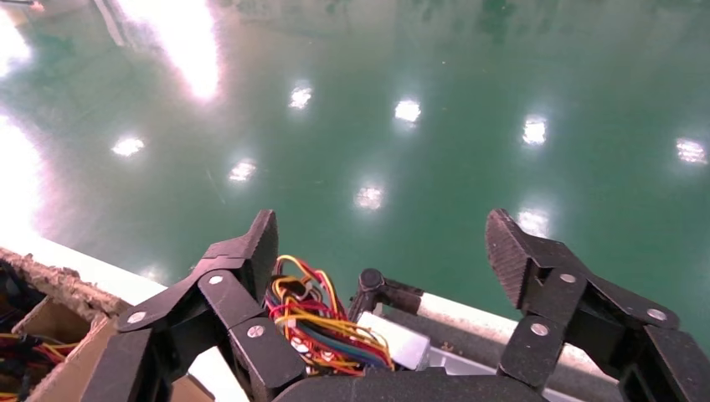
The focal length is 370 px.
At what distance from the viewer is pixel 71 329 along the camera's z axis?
1.237ft

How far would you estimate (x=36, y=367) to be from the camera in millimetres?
336

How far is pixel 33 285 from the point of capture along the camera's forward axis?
0.35 m

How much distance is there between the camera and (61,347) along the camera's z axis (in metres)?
0.36

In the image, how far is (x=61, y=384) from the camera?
28.0 cm
